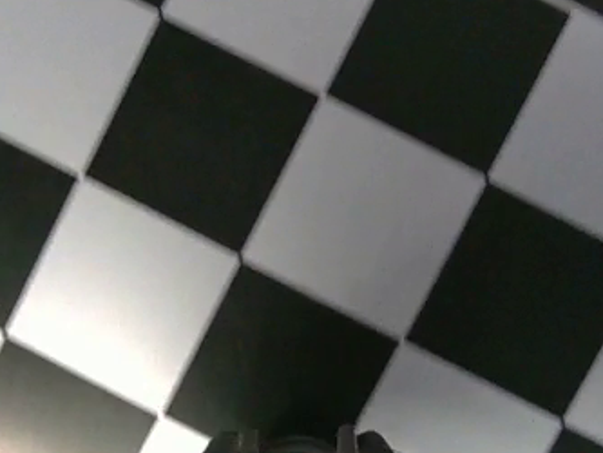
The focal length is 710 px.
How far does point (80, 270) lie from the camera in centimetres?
12.4

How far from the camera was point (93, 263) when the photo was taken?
0.124 m

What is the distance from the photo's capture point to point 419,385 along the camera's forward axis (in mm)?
124

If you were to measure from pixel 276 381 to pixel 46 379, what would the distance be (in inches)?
1.63

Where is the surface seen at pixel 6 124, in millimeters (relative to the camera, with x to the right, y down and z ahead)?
(-52, -18, 123)

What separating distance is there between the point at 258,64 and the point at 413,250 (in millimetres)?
42

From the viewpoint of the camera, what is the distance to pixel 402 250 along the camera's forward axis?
123 millimetres

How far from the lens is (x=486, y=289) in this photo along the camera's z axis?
4.85 inches

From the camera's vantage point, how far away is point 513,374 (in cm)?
12.4

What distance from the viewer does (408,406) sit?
125mm

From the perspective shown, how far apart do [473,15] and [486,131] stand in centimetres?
2.0

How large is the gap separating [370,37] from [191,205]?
1.67 inches

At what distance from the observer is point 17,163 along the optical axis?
124 millimetres

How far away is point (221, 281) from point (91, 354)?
0.027 m

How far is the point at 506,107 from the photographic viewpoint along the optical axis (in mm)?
121

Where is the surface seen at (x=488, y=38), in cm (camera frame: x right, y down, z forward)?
(3.2, -3.2, 12.1)

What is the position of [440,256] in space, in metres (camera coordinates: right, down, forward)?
(0.024, 0.005, 0.123)

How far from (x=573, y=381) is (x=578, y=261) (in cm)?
2.1
